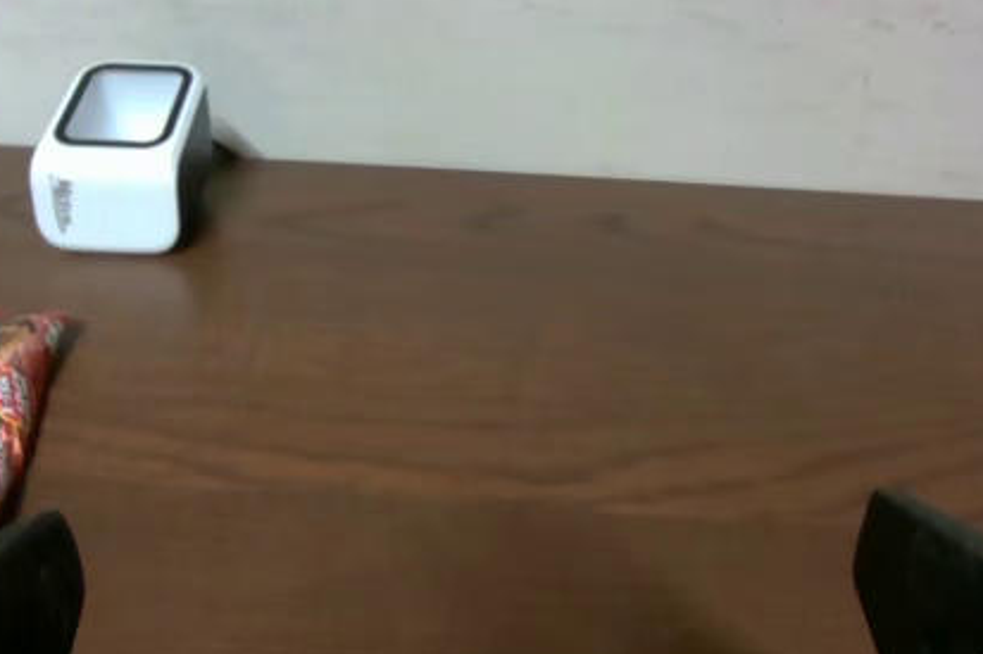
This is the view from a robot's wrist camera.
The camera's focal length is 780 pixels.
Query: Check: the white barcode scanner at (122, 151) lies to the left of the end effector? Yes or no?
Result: Yes.
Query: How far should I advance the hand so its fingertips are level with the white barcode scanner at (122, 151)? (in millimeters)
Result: Roughly 377 mm ahead of the tips.
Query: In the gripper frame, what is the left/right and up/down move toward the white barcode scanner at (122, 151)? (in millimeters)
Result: Move the gripper 199 mm left and 42 mm down.
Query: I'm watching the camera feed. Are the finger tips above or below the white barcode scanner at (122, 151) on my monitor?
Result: In the image, the finger tips are below the white barcode scanner at (122, 151).
